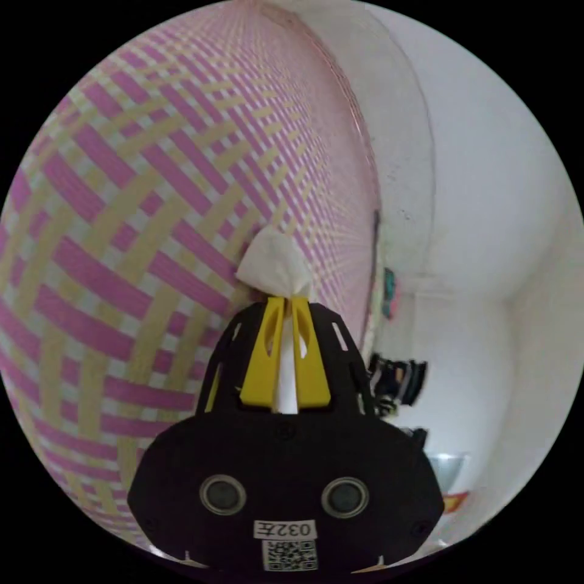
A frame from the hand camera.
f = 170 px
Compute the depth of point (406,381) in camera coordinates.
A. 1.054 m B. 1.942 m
A
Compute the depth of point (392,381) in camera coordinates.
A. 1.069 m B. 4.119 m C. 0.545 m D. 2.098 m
A
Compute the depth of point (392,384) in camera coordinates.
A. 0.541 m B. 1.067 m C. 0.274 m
B
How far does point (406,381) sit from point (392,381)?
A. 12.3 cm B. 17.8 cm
A
